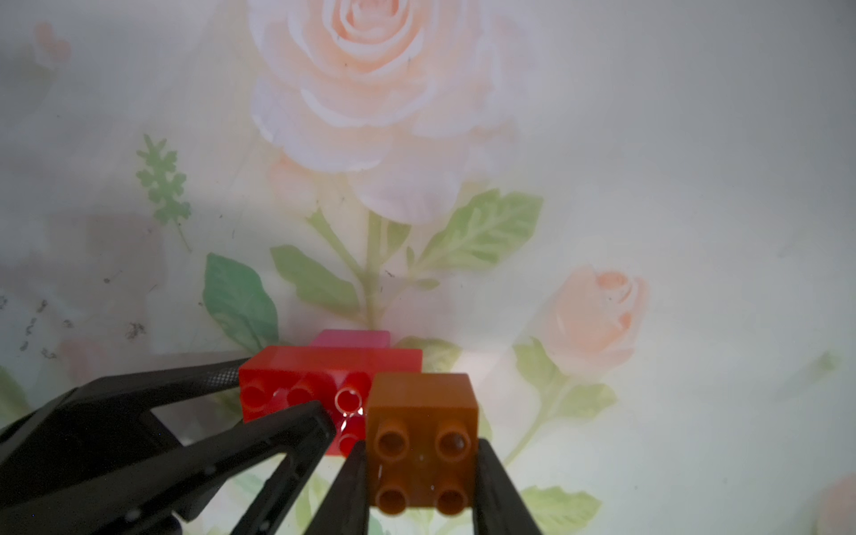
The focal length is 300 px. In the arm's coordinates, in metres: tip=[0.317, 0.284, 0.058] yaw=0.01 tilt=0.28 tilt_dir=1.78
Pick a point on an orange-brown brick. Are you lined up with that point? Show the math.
Orange-brown brick: pixel (423, 407)
Where the gripper would land: (422, 450)
Error right in the picture: about 0.001 m
Error up in the picture: about 0.020 m
Picture right, in the arm's axes = (cos(yaw), sin(yaw)) = (cos(0.01), sin(0.01)) = (1.000, 0.010)
Picture up, in the arm's axes = (-sin(yaw), cos(yaw)) = (-0.010, 1.000)
Move = error right * picture right + error up * picture up = 0.001 * (1.000, 0.010) + 0.020 * (-0.010, 1.000) = (0.001, 0.020) m
New position = tip + move = (0.317, 0.284) + (0.001, 0.020) = (0.318, 0.304) m
Length of the move = sqrt(0.001^2 + 0.020^2) = 0.02002 m
Lined up (within 0.02 m)? 0.02002 >= 0.02, so no
